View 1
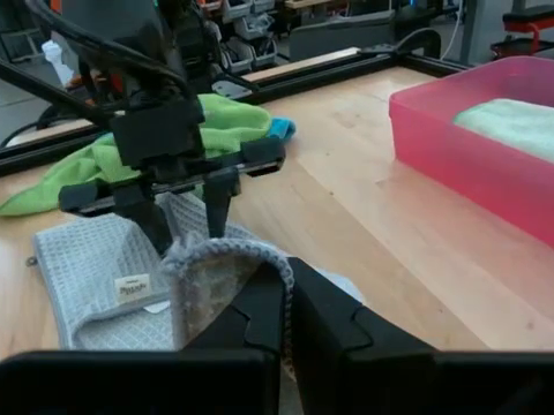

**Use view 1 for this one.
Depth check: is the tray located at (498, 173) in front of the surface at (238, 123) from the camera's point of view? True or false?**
True

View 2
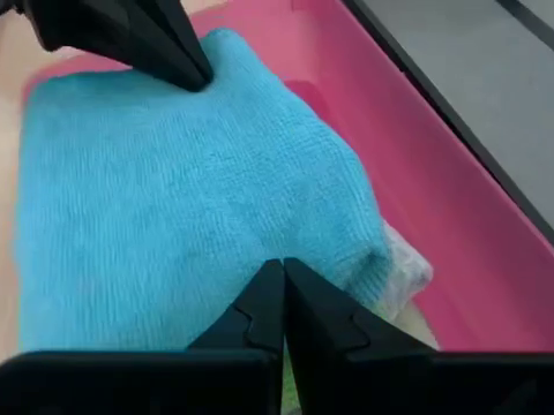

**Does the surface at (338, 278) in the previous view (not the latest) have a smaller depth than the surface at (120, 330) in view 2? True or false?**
False

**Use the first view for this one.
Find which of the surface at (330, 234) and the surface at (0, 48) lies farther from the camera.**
surface at (0, 48)

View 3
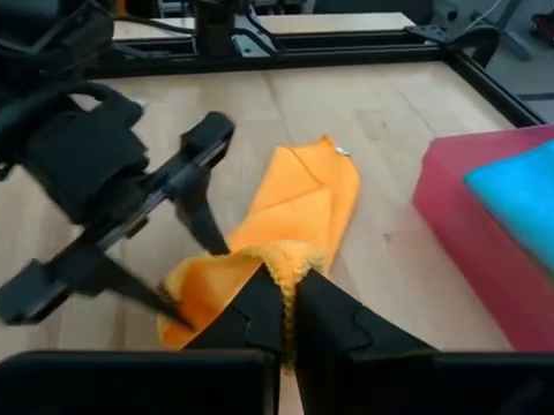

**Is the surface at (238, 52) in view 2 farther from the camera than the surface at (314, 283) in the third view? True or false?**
True

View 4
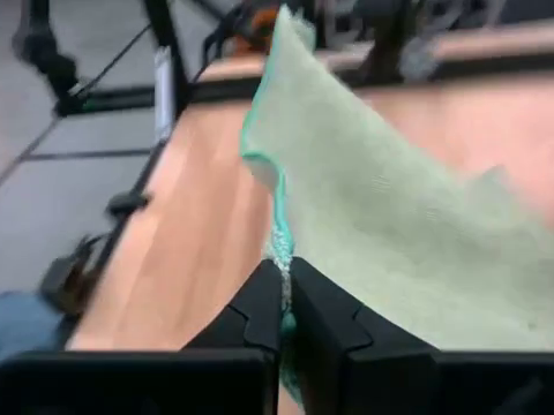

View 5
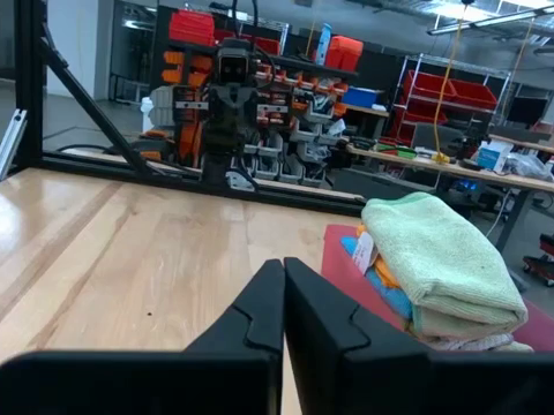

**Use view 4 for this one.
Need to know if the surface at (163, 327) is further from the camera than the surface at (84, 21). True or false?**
False

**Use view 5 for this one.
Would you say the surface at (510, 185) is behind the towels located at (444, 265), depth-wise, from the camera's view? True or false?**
True

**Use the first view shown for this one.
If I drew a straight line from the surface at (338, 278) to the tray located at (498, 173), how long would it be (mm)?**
153

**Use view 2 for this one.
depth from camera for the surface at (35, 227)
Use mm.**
129

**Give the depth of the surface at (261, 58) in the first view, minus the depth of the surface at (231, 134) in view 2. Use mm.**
2114

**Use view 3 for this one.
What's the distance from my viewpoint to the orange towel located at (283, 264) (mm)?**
97

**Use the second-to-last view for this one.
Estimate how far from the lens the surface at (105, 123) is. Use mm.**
2306

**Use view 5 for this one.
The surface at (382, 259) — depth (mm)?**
392

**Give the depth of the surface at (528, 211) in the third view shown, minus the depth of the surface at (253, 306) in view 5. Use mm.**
209

